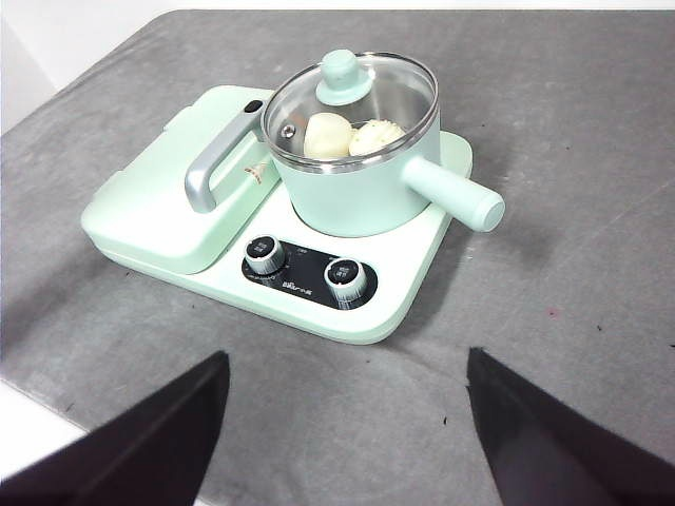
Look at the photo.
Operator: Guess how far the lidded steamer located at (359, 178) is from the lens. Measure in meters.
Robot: Close to 0.378 m.
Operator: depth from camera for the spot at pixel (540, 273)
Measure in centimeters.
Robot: About 43.4 cm from the camera.
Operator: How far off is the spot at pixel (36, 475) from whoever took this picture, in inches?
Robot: Looks like 2.8 in.
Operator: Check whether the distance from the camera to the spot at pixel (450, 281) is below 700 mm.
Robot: Yes.
